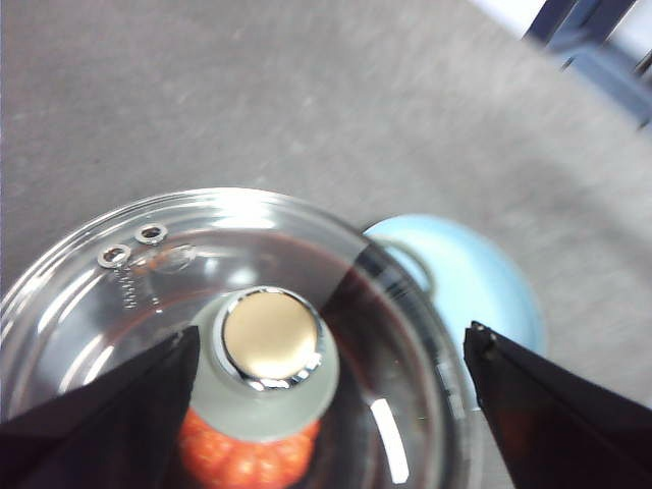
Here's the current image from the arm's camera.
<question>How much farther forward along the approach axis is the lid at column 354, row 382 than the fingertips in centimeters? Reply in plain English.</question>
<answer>Looking down the gripper's axis, the fingertips are behind the lid at column 354, row 382 by 13.4 cm.</answer>
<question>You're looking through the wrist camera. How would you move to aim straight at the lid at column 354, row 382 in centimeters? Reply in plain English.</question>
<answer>You point straight at the lid at column 354, row 382 after moving 1.3 cm to the right and 11.6 cm down.</answer>
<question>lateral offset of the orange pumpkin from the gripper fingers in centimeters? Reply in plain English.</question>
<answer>To line the gripper up with the orange pumpkin, it needs to move 4.7 cm to the left.</answer>
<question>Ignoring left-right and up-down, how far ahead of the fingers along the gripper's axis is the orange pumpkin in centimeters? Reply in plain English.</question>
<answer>Along where the gripper points, the separation between its tips and the orange pumpkin is 3.7 cm.</answer>
